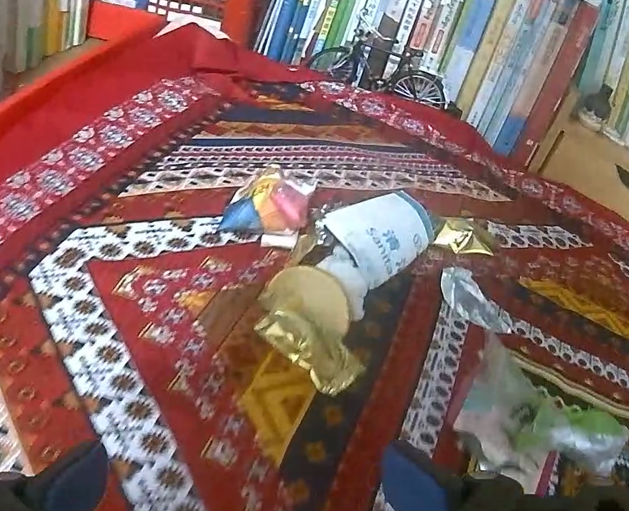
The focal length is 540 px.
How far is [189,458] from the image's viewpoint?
265 millimetres

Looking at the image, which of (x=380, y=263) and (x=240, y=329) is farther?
(x=380, y=263)

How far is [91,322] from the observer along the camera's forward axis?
12.12 inches

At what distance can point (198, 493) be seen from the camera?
253 mm

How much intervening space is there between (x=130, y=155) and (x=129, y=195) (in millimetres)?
50

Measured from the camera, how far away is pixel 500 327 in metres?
0.400

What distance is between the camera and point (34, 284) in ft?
1.028

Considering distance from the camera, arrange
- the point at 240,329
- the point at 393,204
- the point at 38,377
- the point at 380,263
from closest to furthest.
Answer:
the point at 38,377
the point at 240,329
the point at 380,263
the point at 393,204

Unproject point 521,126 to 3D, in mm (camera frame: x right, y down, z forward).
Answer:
(260, -164, 625)

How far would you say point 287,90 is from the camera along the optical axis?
0.587 meters

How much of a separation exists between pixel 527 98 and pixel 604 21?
0.477 ft

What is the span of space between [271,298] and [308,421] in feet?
0.261

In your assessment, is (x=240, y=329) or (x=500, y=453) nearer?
(x=500, y=453)

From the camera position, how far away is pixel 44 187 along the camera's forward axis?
36.2 cm

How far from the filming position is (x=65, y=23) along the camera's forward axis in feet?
1.816

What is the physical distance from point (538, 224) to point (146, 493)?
1.562 ft

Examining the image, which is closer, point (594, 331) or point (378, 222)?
point (378, 222)

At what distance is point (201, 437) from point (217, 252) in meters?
0.145

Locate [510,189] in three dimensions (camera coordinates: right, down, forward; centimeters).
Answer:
(22.5, -7.9, 58.6)

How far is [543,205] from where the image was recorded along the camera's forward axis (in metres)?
0.585

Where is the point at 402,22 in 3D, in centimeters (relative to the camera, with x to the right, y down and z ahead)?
(10.9, -27.6, 59.0)

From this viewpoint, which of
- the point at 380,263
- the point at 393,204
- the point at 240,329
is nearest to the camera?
the point at 240,329
